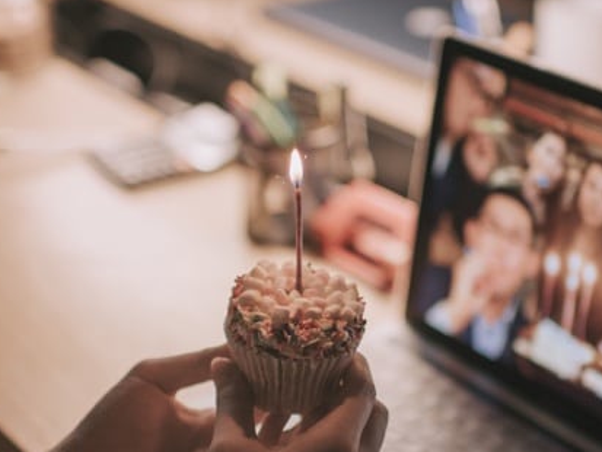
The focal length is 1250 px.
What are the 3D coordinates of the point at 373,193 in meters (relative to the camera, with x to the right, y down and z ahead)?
(0.08, -0.04, 1.45)

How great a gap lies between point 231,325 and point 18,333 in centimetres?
44

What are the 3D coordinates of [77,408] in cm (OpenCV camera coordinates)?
(-20, 17, 116)

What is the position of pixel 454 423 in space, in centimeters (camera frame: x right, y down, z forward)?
(14, 18, 112)

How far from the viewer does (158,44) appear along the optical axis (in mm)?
2041

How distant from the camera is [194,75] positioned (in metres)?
1.99

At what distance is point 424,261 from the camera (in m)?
1.21

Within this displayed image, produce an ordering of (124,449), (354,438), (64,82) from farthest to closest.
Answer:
(64,82), (124,449), (354,438)

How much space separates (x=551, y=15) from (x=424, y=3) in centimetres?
43

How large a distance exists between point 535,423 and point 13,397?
480mm

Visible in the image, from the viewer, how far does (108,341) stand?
4.15 feet

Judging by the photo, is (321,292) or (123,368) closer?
(321,292)

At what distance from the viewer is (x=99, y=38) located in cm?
209

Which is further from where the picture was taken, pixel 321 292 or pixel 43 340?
pixel 43 340

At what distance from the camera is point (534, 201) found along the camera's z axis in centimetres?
110

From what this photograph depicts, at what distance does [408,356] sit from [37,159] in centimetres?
67

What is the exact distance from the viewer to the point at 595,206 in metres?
1.05

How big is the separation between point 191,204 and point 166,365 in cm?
61

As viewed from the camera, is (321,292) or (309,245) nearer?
(321,292)

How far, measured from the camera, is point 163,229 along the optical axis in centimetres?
149

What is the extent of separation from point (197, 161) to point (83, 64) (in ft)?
1.50

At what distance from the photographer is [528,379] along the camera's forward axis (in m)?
1.13

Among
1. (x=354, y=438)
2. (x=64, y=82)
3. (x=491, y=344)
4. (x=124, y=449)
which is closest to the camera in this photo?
(x=354, y=438)
